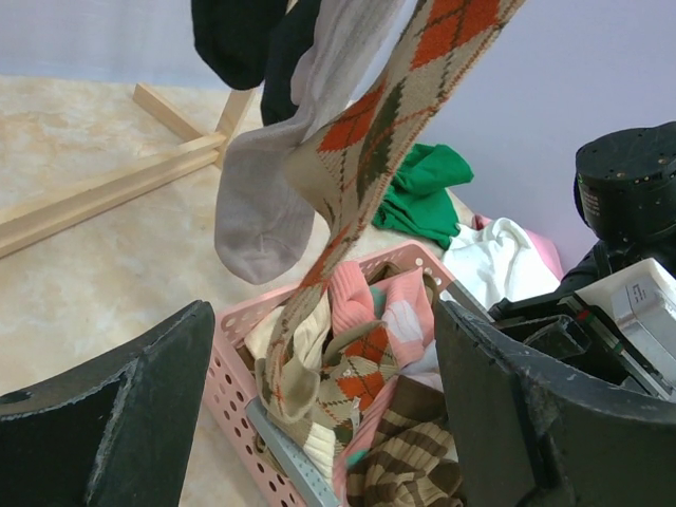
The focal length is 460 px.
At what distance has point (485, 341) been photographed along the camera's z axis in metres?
0.108

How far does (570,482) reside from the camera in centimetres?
6.8

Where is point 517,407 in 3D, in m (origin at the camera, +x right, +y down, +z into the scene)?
(0.033, 0.029, 0.086)

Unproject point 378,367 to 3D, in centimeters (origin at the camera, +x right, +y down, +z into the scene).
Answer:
(3.0, 8.3, 33.6)

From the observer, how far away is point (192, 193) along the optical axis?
0.513 m

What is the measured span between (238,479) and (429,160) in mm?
560

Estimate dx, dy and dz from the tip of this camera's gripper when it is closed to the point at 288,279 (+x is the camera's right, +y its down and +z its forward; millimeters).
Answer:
(-49, 9, 349)

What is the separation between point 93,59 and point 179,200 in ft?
0.805

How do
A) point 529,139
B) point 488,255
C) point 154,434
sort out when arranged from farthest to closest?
point 529,139 > point 488,255 > point 154,434

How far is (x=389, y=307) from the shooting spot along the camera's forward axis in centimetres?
41.1

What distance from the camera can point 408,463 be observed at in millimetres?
309

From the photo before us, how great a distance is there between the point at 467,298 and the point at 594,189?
8.98 inches

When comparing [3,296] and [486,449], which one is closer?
[486,449]

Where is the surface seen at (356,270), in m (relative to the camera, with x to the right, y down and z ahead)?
(0.016, 0.015, 0.402)

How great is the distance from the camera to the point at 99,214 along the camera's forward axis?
1.395 feet

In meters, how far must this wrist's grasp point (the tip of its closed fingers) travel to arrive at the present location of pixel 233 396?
0.191

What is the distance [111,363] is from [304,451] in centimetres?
20.3

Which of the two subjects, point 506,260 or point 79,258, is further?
point 506,260

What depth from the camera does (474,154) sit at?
3.055 ft

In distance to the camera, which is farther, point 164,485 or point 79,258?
point 79,258

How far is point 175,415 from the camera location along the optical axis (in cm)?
11.2

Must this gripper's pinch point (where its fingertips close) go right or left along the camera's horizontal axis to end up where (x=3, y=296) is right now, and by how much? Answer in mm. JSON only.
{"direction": "left", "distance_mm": 245}

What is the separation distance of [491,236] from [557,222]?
0.690 ft

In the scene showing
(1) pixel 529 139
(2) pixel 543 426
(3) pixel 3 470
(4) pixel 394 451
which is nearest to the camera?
(3) pixel 3 470

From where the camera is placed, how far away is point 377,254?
18.37 inches

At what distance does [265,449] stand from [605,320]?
0.676 ft

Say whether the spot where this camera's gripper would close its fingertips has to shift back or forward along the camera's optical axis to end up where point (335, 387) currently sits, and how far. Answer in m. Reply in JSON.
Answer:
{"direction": "forward", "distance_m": 0.174}
